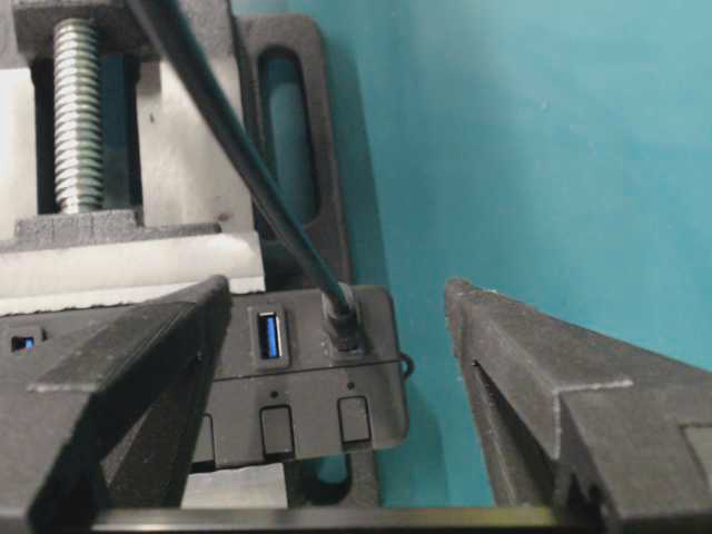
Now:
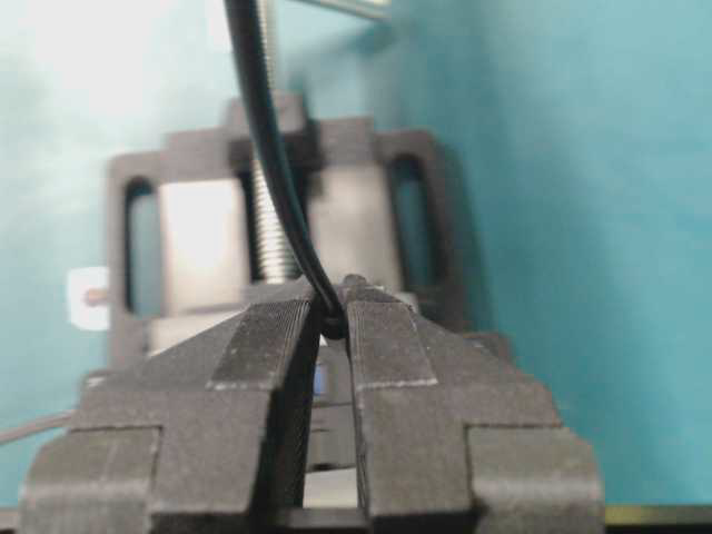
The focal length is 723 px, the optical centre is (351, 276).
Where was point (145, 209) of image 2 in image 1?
out of view
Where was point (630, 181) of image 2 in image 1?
[563, 93]
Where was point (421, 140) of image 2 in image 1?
[298, 29]
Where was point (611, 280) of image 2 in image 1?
[534, 218]
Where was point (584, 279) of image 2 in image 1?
[501, 216]
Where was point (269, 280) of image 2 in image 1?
[65, 210]
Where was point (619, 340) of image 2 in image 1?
[540, 293]
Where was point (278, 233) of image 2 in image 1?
[80, 142]
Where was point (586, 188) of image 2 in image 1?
[509, 100]
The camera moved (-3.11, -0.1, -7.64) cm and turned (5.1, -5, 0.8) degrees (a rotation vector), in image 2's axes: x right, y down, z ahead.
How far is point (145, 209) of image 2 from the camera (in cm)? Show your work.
Same point in image 1: out of view, so can't triangulate
Depth ≈ 34.9 cm
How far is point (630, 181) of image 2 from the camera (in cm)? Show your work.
Same point in image 1: (563, 93)
Lens distortion: small
Without the rotation = (563, 93) rotated by (-5.1, 5, -0.8) degrees = (627, 152)
Disparity in y = 152 − 181 = -29 px
Pixels from centre = 152 − 276 = -124 px
Depth = (focal length × move down − pixels from centre × move ahead) / disparity = (723 × (-0.1) − (-124) × (-7.64)) / (-29) = (-72.3 − 947.36) / (-29) = -1019.66 / (-29) = 35.2 cm
